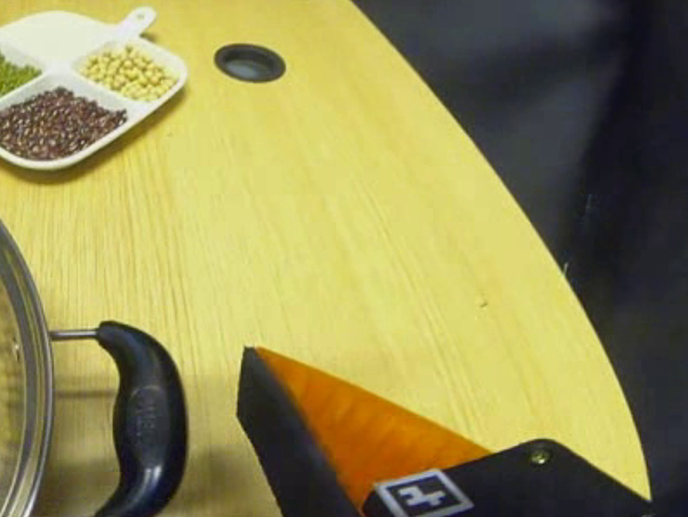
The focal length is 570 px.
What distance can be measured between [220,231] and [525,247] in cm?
18.2

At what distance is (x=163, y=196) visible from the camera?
11.01 inches

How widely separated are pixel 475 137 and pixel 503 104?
2.18 inches

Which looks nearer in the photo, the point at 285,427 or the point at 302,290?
the point at 285,427

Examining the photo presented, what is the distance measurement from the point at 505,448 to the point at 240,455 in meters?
0.120

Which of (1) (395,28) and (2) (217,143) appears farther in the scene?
(1) (395,28)

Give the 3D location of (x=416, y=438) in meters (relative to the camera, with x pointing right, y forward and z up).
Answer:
(0.020, 0.121, -0.046)

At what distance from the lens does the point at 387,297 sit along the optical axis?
277mm

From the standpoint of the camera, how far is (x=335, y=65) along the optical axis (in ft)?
1.351

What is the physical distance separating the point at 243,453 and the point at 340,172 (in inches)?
7.51

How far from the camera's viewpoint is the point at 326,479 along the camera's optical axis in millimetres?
106

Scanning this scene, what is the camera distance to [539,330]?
0.945 ft

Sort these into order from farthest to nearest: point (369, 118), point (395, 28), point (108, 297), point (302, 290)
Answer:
point (395, 28)
point (369, 118)
point (302, 290)
point (108, 297)

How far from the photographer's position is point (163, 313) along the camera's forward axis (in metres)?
0.237

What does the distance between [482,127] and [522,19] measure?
146 millimetres

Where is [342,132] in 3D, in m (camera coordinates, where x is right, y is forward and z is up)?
(0.001, 0.355, 0.090)

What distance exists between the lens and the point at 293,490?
11.7 cm

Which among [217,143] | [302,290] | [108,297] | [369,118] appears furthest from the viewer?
[369,118]

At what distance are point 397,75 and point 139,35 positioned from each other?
20.5 centimetres

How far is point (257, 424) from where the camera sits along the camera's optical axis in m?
0.144

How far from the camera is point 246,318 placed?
0.811 feet

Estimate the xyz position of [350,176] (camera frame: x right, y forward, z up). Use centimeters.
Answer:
(0.5, 32.9, 5.4)

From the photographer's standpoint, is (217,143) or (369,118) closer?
(217,143)
